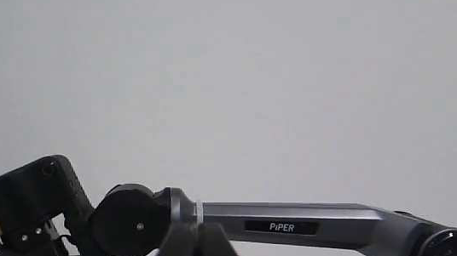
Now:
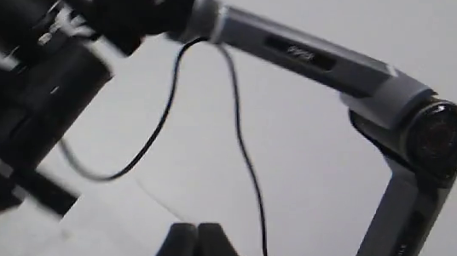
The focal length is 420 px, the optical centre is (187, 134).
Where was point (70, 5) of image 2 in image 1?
moved
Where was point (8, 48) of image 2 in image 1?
moved
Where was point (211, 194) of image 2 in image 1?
out of view
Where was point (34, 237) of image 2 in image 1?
out of view
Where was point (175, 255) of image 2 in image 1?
on the gripper
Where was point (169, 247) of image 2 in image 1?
on the gripper
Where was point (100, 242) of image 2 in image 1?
out of view
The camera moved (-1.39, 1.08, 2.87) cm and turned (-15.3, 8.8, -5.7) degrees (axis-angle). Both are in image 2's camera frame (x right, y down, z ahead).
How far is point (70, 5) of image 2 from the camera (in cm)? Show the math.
Match in image 1: it moved, so can't triangulate
Depth ≈ 31.8 cm
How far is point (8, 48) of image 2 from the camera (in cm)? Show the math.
Match in image 1: it moved, so can't triangulate
Depth ≈ 30.6 cm
